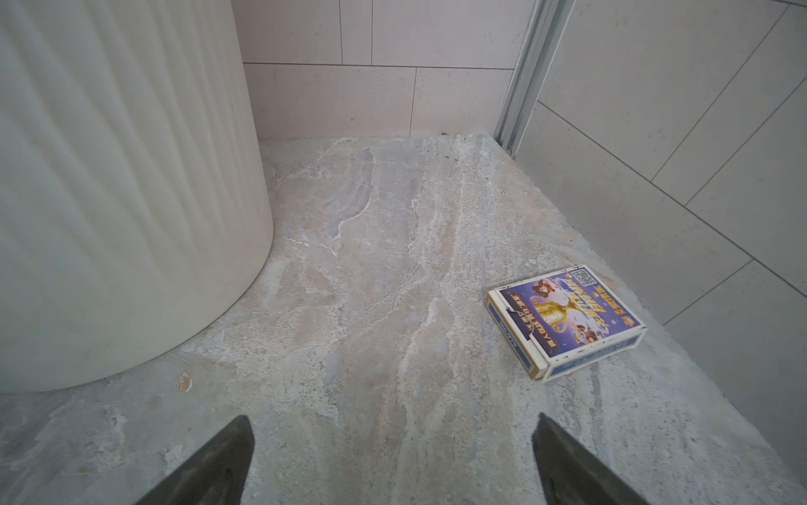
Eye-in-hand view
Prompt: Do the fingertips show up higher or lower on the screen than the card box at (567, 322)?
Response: lower

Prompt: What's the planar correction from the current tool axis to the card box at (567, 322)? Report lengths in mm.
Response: 121 mm right; 31 mm down

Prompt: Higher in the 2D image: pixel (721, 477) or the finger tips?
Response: the finger tips

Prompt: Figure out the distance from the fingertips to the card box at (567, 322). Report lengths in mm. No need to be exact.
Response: 158 mm

